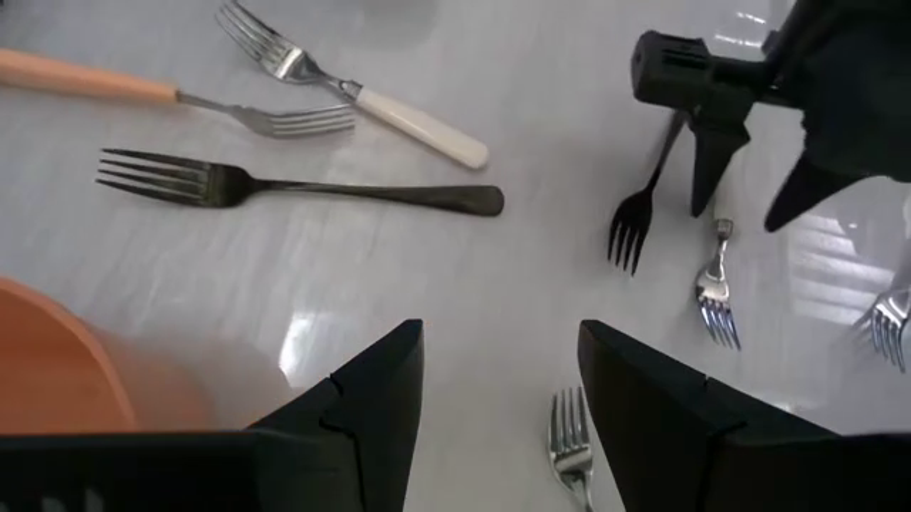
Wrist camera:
You're looking through the wrist camera. How would you move to aim straight at the slim white-handled metal fork at [282, 59] in cm? Count left and down as positive.
11.6, -7.5
The white handle at [406, 118] — how far ahead of the fingertips along the approach axis in cm?
19.7
In the wrist cam, what up/down offset separates the end effector's pointing axis from the white handle at [406, 118] in cm? Use signs: + is down.
-4.1
How far off is the dark fork at [194, 184] from the hand's fingertips in cm?
21.3
What forward distance along the approach axis separates the fingertips from the slim white-handled metal fork at [282, 59] in cm?
20.0
Find the left/right offset of the white handle at [406, 118] relative to the tips of the gripper. I need it in cm. Count left as positive.
4.3
